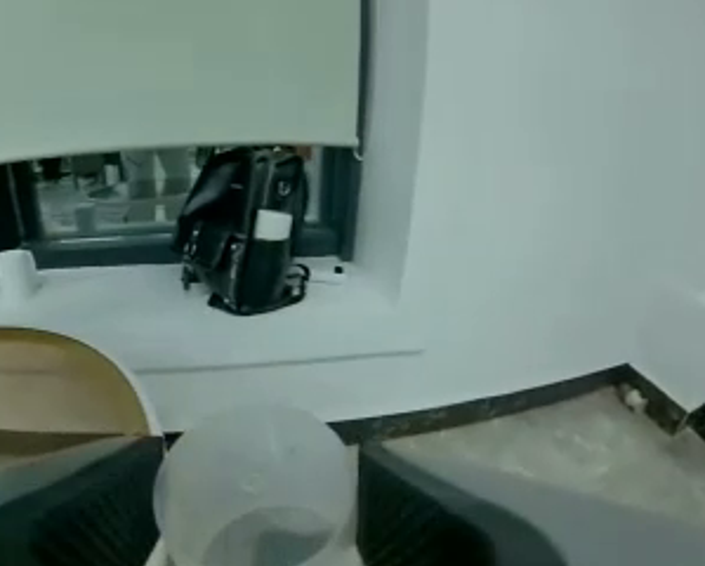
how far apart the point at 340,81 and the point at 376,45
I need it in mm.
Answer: Looks like 99 mm.
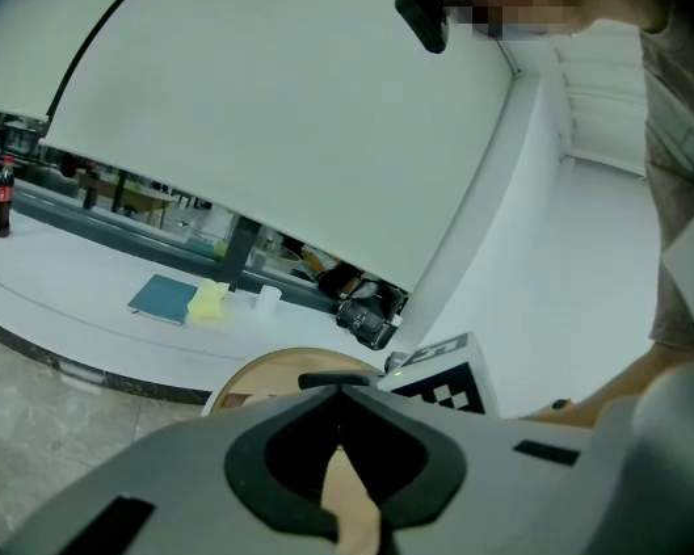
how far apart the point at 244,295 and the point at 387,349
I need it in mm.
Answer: Looks like 711 mm.
